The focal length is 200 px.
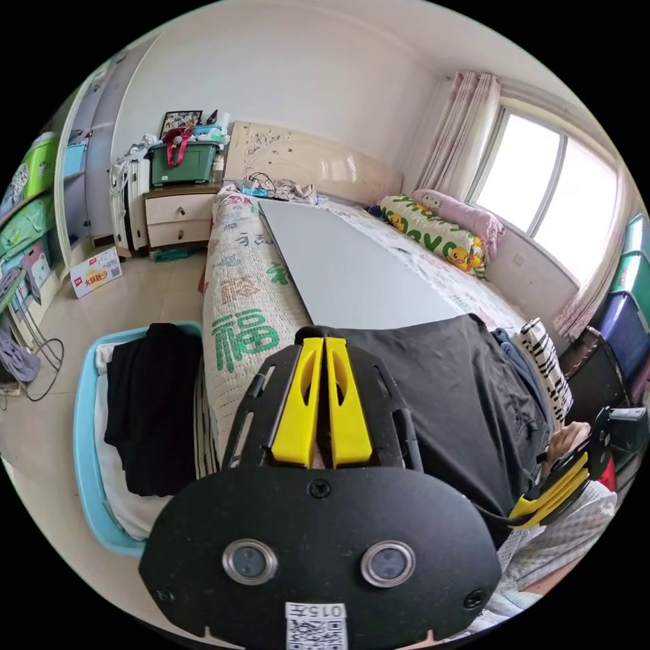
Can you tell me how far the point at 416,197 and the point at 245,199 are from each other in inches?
83.53

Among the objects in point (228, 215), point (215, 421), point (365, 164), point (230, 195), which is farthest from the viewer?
point (365, 164)

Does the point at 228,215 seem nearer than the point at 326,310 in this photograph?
No

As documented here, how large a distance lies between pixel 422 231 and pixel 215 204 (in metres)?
2.104

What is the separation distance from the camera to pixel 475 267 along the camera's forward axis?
1769mm

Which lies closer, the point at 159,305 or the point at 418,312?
the point at 418,312

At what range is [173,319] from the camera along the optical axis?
3.934 feet

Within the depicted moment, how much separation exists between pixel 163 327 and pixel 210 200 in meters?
1.574

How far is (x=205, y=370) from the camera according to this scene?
35.3 centimetres

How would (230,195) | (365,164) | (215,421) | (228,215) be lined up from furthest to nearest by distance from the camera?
(365,164) > (230,195) > (228,215) > (215,421)

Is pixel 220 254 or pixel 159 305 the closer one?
pixel 220 254

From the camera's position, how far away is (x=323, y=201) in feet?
6.414

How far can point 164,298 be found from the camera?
4.303 ft

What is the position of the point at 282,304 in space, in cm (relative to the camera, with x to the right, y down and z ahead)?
(-10.8, -5.3, 49.5)

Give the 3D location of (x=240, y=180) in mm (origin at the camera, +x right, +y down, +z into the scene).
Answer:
(-1013, -1747, 1874)

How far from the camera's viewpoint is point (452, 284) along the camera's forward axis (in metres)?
1.085

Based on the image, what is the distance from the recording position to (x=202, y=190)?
1397mm

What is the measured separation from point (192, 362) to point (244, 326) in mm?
383

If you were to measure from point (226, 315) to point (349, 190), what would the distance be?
3.082m

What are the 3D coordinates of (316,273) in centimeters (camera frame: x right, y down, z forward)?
(-2.5, -16.2, 60.8)

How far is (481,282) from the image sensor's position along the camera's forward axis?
5.820 ft

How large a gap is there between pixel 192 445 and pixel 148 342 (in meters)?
0.387

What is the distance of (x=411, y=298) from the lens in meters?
0.667
